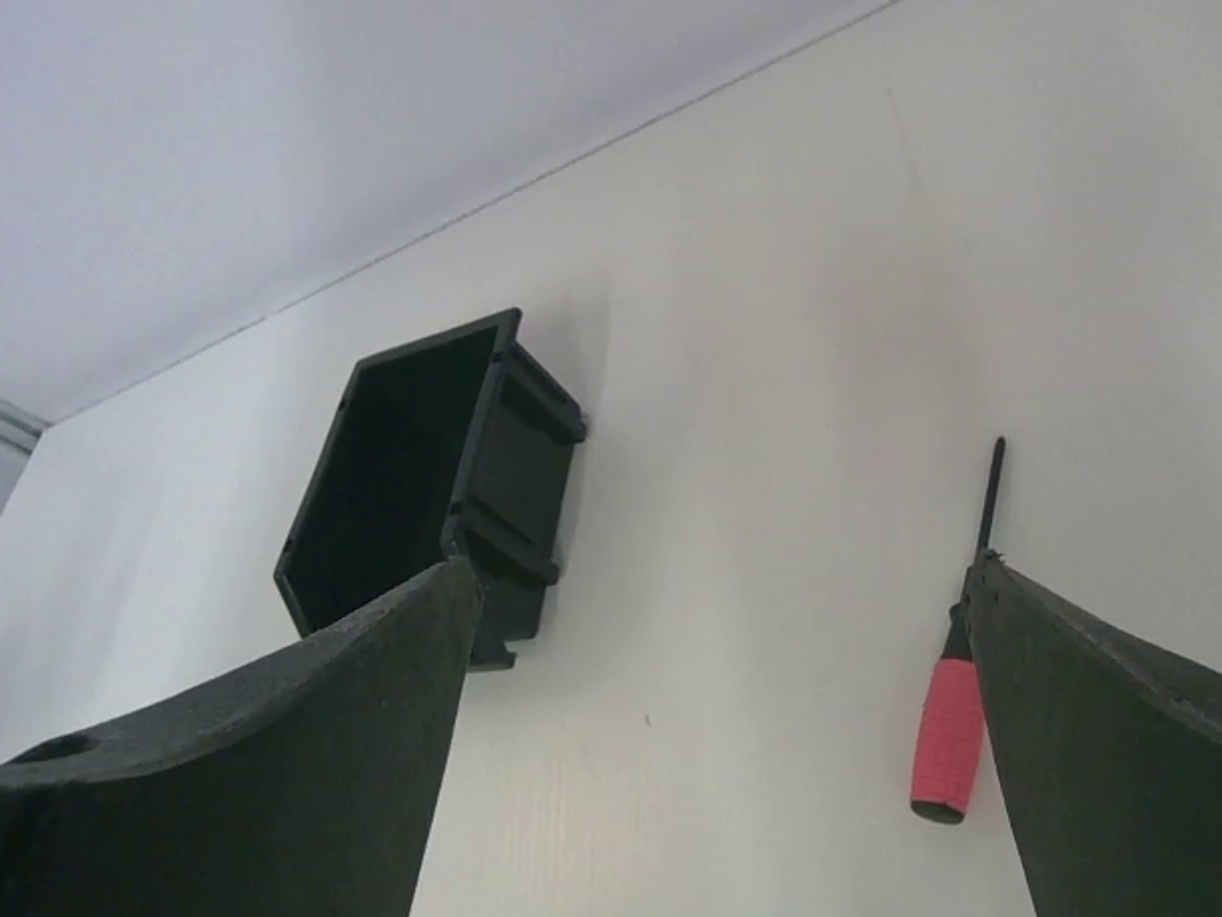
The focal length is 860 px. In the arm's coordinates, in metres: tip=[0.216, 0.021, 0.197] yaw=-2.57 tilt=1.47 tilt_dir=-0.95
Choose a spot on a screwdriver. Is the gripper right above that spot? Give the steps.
Screwdriver: at (955, 724)
Spot straight below the gripper: (951, 782)
Offset right in the picture ≈ 0.002 m
Offset up in the picture ≈ 0.019 m
Picture right, in the arm's axes = (cos(yaw), sin(yaw)) = (cos(-2.57), sin(-2.57)) = (-0.841, -0.541)
Picture up, in the arm's axes = (-sin(yaw), cos(yaw)) = (0.541, -0.841)
Move = offset right × picture right + offset up × picture up = 0.002 × (-0.841, -0.541) + 0.019 × (0.541, -0.841) = (0.009, -0.017) m
Goal = tip + move = (0.216, 0.021) + (0.009, -0.017) = (0.225, 0.004) m
Length of the move = √(0.009² + (-0.017)²) = 0.019 m
Lined up (within 0.02 m)? 0.019 < 0.02, so yes
